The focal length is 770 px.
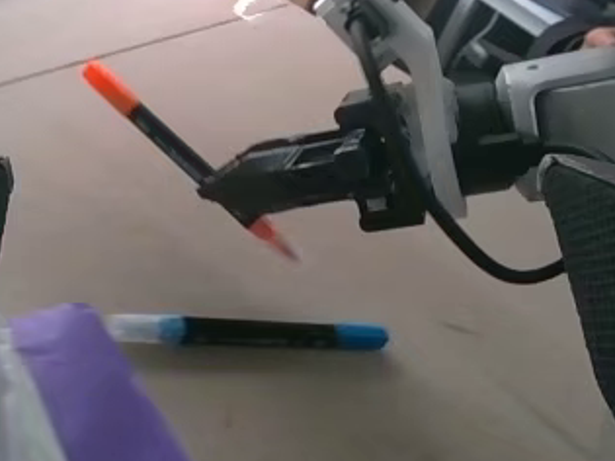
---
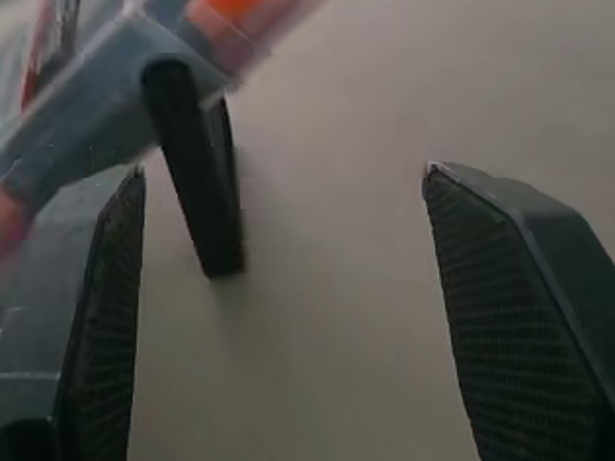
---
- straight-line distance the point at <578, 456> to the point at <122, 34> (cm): 14
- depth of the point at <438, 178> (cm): 11
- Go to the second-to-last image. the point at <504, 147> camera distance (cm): 30
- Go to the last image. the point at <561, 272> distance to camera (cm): 7
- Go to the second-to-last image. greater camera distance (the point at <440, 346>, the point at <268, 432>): point at <440, 346>
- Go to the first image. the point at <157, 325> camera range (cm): 32
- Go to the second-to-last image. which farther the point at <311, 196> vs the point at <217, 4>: point at <217, 4>
